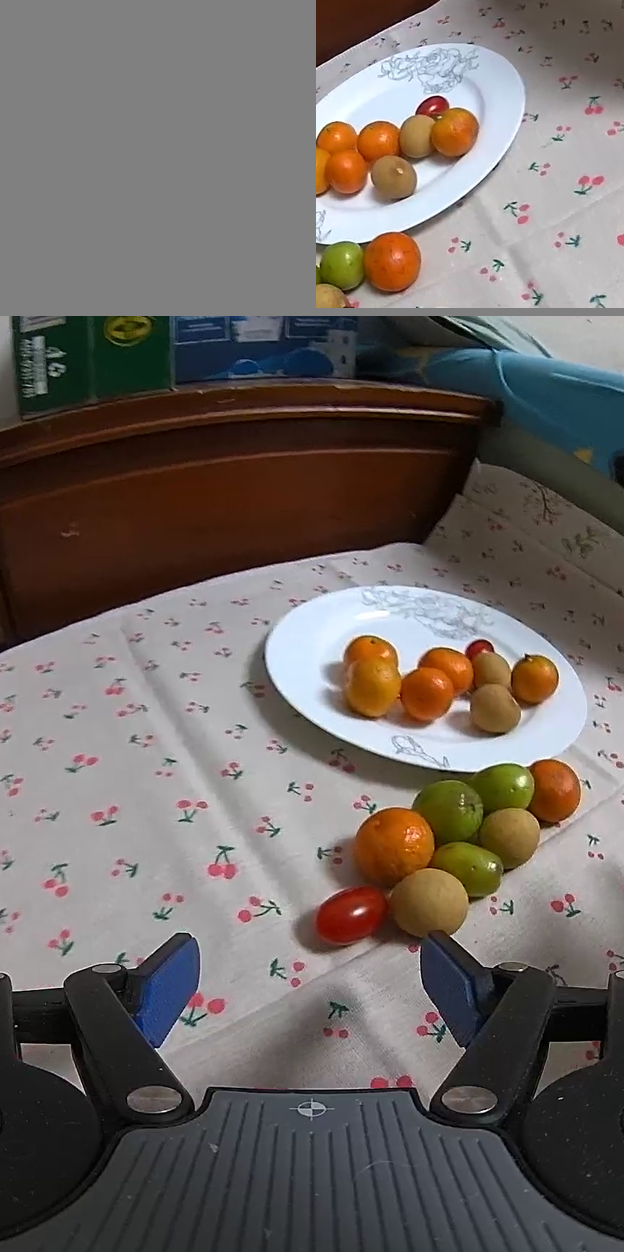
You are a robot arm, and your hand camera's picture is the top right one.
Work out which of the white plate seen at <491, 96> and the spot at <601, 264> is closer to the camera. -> spot at <601, 264>
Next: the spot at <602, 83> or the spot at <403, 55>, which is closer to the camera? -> spot at <602, 83>
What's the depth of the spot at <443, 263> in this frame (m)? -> 0.232
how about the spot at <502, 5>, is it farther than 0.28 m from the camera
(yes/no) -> yes
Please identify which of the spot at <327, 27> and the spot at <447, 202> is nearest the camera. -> spot at <447, 202>
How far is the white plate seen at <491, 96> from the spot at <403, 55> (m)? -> 0.120
